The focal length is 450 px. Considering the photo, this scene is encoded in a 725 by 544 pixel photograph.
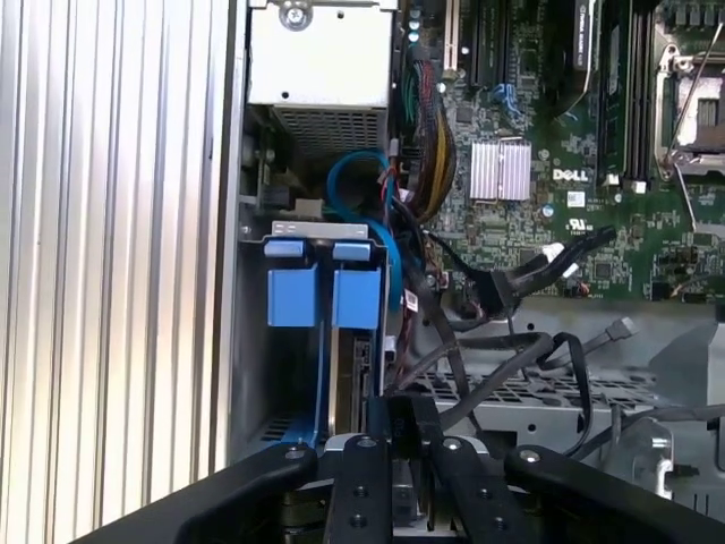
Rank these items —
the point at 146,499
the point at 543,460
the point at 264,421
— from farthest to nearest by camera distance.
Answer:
the point at 146,499, the point at 264,421, the point at 543,460

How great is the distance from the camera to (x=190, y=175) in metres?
0.365

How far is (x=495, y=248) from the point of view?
0.335 meters

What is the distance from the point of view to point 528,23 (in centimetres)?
33.3

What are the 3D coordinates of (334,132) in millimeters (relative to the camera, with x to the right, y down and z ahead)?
(-15, -74, 228)

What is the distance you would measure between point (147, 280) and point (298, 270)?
0.718ft

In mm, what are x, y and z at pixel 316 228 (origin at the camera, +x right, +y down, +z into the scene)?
(-21, -22, 204)

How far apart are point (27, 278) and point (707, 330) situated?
1.622 feet

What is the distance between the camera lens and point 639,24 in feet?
1.066

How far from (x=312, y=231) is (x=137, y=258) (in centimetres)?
22.9

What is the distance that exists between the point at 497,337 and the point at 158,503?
0.291 metres

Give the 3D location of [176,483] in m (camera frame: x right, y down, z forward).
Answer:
(-0.154, 0.169, 0.365)

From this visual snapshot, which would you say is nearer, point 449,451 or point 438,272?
point 449,451

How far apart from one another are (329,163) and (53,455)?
0.330 m

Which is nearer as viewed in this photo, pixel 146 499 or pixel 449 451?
pixel 449 451

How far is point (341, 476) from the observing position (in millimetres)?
97

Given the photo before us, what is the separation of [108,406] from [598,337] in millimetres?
393

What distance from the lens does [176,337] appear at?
0.365m

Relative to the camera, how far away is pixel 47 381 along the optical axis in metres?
0.367

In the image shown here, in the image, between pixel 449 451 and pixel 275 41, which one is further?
pixel 275 41

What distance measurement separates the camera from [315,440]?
0.239m

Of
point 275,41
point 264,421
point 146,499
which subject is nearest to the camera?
point 275,41

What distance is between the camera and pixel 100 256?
0.367 meters
